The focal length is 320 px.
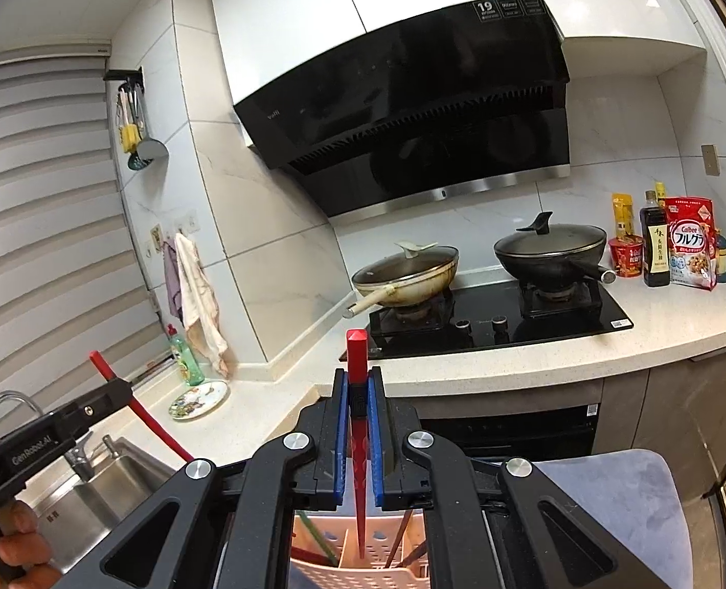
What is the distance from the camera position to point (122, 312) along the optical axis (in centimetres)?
85.5

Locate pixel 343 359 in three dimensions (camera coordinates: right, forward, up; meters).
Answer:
(-0.052, 0.847, -0.177)

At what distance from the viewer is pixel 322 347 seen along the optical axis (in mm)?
983

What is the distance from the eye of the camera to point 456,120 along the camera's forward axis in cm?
78.5

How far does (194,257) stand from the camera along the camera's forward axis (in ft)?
2.592

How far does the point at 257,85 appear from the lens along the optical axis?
74.7 centimetres

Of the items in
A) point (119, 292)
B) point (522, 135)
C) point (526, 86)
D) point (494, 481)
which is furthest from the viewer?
point (119, 292)

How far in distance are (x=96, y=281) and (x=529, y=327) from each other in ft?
4.247

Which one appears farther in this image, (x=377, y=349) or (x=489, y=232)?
(x=489, y=232)

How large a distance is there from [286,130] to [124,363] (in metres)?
0.918

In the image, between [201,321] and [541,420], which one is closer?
[541,420]

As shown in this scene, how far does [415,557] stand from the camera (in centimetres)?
19.2

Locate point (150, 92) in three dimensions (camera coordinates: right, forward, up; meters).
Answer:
(-0.665, 0.675, 0.644)

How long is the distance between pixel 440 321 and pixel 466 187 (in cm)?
45.4

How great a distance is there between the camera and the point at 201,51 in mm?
675

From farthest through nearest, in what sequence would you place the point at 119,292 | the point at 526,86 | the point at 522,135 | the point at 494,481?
1. the point at 119,292
2. the point at 522,135
3. the point at 526,86
4. the point at 494,481

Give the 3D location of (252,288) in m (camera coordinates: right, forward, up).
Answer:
(-0.300, 0.828, 0.016)

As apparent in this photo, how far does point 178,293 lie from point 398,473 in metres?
0.927

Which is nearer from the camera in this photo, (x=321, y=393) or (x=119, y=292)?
(x=321, y=393)

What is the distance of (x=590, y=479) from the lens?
1.055 ft

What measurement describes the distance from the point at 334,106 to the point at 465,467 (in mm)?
871

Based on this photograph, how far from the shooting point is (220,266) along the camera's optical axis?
2.549 ft

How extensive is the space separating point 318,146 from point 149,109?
0.584m
